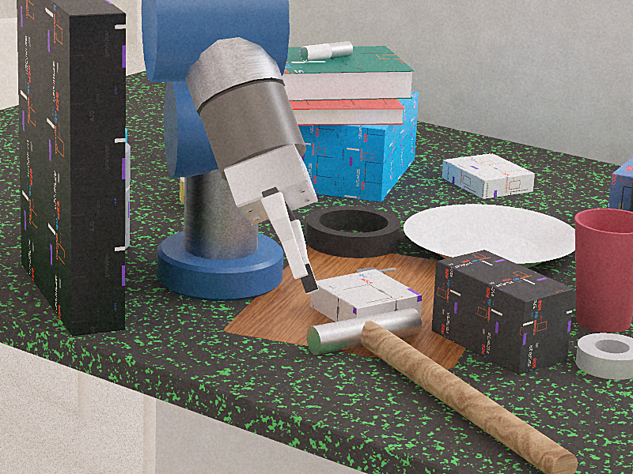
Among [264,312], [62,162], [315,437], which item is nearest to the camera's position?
[315,437]

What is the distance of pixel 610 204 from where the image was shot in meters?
1.909

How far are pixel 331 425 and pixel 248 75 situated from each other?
0.307 meters

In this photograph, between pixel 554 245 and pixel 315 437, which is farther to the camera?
pixel 554 245

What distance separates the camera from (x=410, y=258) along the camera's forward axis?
1.811 m

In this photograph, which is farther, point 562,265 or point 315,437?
point 562,265

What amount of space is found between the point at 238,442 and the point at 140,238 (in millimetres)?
906

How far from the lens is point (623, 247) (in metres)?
1.600

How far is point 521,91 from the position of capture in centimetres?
222.4

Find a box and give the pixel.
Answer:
[362,295]

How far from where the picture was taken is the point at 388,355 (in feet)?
5.009

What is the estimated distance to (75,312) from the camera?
1.570 metres

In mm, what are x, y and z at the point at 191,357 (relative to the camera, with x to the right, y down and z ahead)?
(-113, 110, 1543)

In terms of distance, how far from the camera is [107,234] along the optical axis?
1.557 meters

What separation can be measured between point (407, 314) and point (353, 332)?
0.209 ft

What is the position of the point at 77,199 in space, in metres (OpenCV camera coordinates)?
(-0.217, -0.034, 1.534)

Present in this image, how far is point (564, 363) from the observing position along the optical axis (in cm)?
156.4

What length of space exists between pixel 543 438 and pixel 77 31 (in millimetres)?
534
